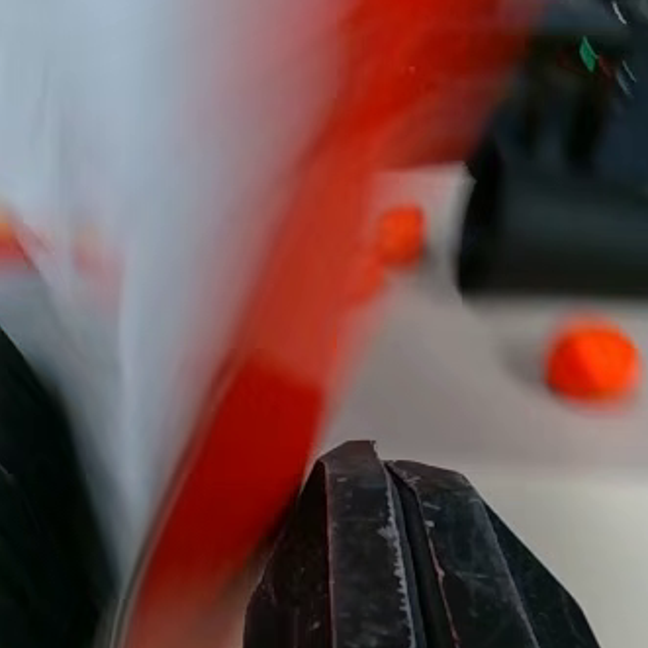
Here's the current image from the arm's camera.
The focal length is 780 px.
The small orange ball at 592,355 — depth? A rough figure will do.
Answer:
35 centimeters
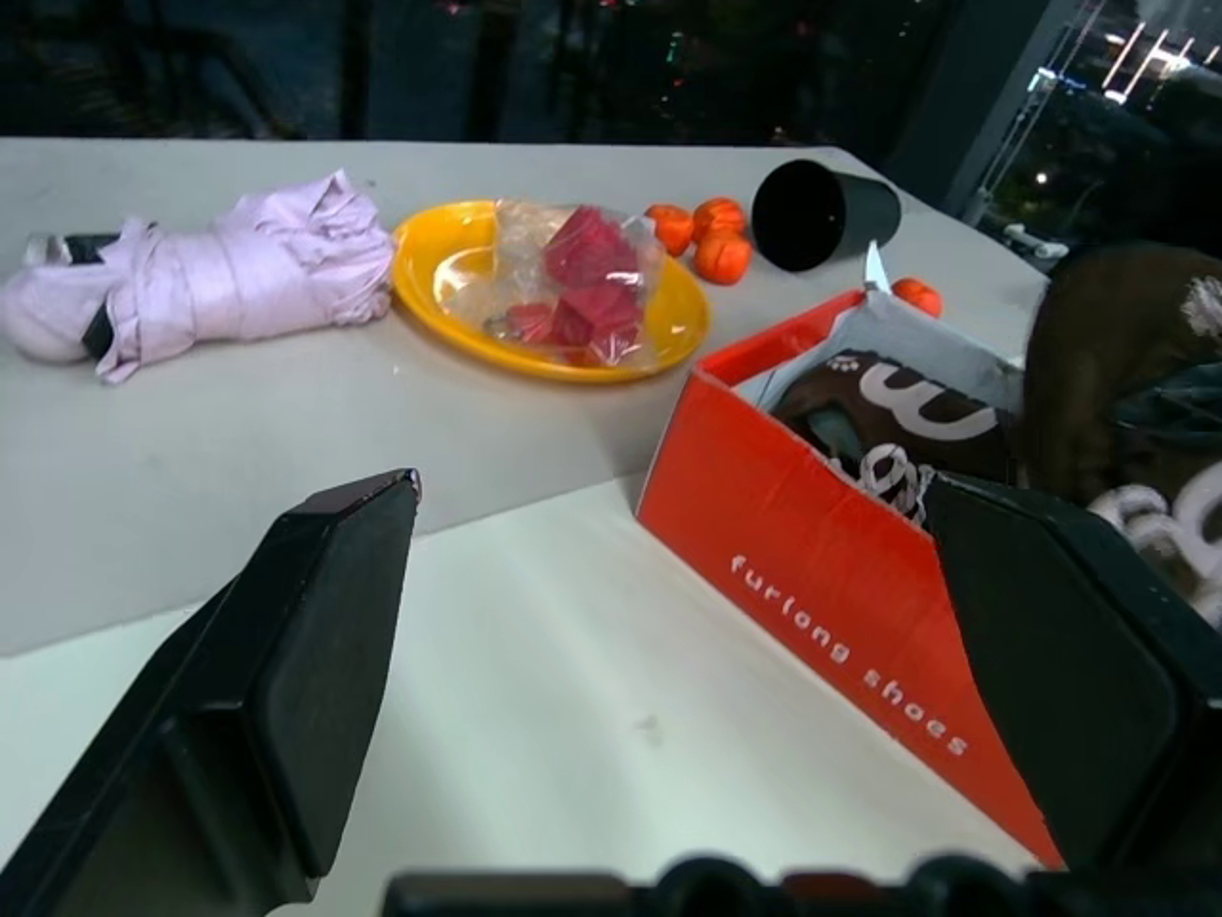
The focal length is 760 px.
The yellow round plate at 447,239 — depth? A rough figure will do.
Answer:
46 centimeters
